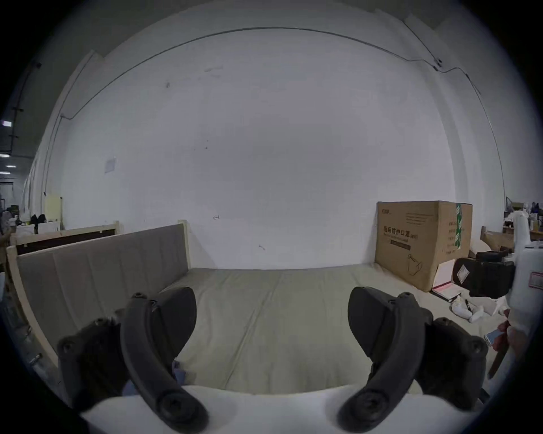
how far is it the spot at pixel (279,163) to the spot at pixel (290,135)
Report lengths in centimetres.
They're about 24.4 cm apart.
Quick check: how far is the spot at pixel (156,179) from the spot at pixel (150,170), in centimetres?
Somewhere around 13.0 cm.
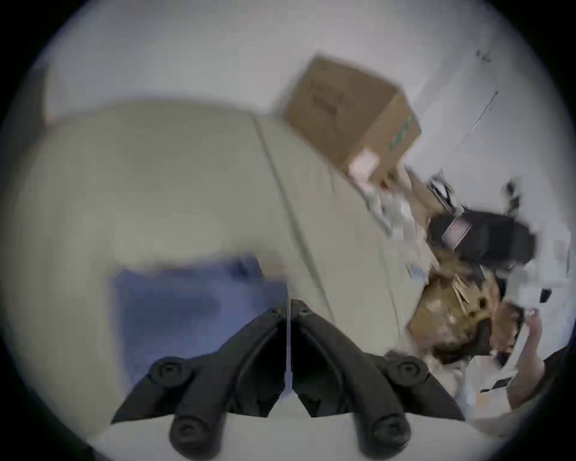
how far is it the spot at pixel (300,166) to the spot at pixel (232,294)
Report lengths in centimetres.
They're about 55.6 cm apart.
Quick check: how far is the spot at pixel (192,320) from the spot at pixel (143,280), in centimetres?
Somewhere around 9.4 cm.
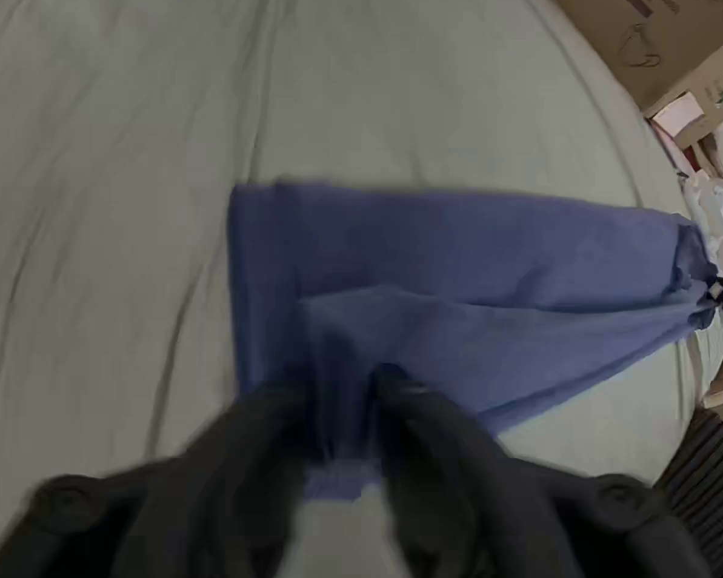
how far is it the spot at pixel (352,198) to the spot at pixel (553,71)
Report lengths in centimetres.
They're about 44.8 cm apart.
Quick check: how far is the spot at pixel (249,8) from the spot at pixel (496,290), in centimetres?
Somewhere around 26.6 cm.
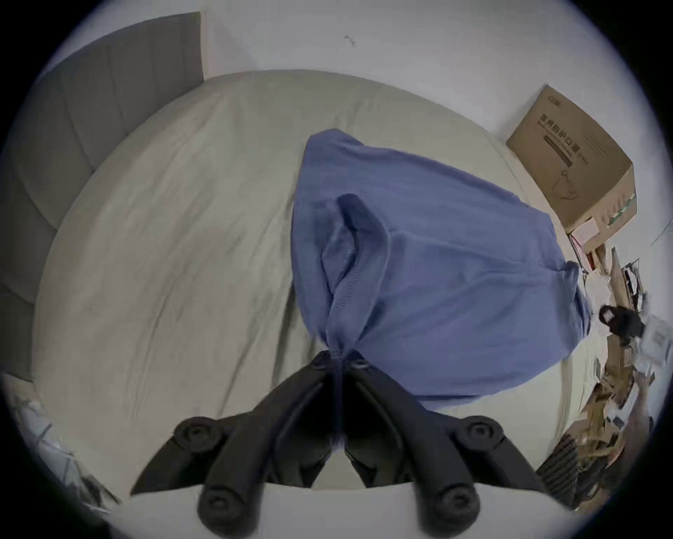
how far is it the spot at pixel (327,196) to the spot at pixel (430,153)
Report lengths in centimetres.
They're about 24.3 cm apart.
Quick check: how far is the spot at pixel (434,147) from the spot at pixel (427,355), in centimetres?
Somewhere around 36.9 cm.
